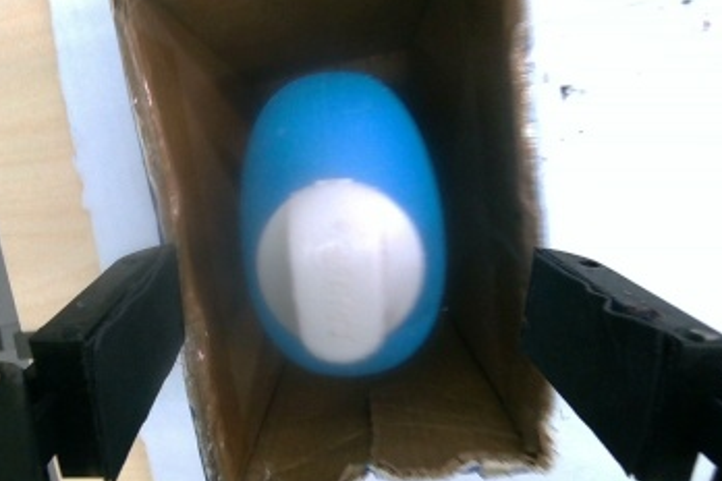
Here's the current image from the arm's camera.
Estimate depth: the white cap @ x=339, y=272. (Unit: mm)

Depth: 82 millimetres.

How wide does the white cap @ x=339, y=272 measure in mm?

Roughly 32 millimetres.

